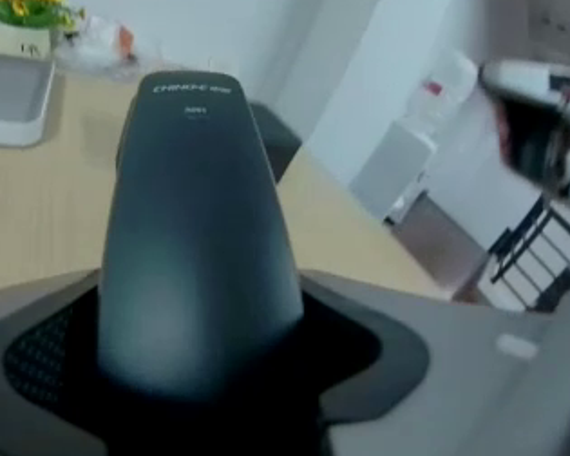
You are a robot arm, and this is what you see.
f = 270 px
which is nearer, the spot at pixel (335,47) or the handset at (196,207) handset at (196,207)
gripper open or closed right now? Looks partly open, around an object
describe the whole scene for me A long, dark, glossy handset-like object fills the middle of the view, above a light wood tabletop. There's a pot with yellow flowers at the top left, and a tilted room with white walls and what looks like a water dispenser at the right. A blurry dark and white object sticks in from the right edge.
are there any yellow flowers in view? Yes, there are some at the top left corner.
